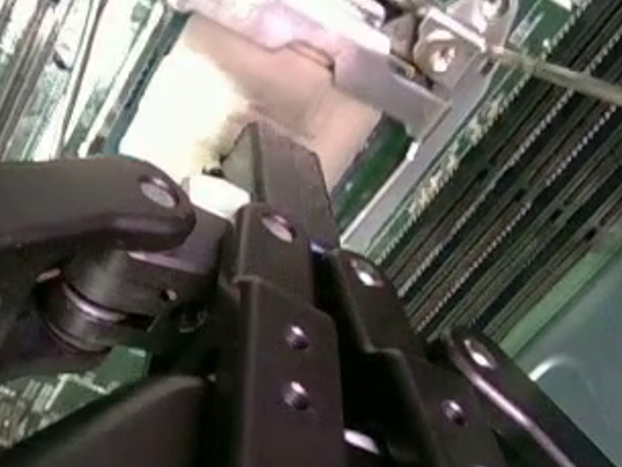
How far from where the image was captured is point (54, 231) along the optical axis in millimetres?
96

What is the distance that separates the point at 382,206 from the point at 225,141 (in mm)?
41

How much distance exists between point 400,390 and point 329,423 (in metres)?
0.018

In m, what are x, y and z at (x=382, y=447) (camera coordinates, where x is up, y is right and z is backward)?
(-0.026, 0.008, -0.100)

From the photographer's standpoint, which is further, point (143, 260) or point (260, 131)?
point (260, 131)

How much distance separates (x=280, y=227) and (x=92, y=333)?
34 millimetres

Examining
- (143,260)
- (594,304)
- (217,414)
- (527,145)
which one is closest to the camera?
(217,414)

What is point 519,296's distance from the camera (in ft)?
0.665

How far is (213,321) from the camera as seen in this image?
0.104 m

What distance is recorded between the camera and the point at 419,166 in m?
0.181

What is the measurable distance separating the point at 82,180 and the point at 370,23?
0.234ft

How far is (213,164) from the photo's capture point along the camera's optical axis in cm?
16.8

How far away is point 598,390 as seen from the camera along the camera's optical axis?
0.622 ft

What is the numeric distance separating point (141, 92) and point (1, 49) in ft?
0.097

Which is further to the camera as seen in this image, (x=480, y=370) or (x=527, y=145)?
(x=527, y=145)

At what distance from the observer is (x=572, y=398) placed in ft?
0.642

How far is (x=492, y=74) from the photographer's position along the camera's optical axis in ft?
0.555

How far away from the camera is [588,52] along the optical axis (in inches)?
6.68

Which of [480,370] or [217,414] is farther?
[480,370]

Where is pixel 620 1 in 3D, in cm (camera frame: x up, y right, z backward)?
(4.5, 5.9, -16.4)

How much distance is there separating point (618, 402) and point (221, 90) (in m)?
0.108

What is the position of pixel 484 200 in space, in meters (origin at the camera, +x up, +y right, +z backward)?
(0.007, 0.038, -0.187)

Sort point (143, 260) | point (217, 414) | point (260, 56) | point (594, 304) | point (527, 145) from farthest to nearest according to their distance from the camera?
point (594, 304)
point (527, 145)
point (260, 56)
point (143, 260)
point (217, 414)
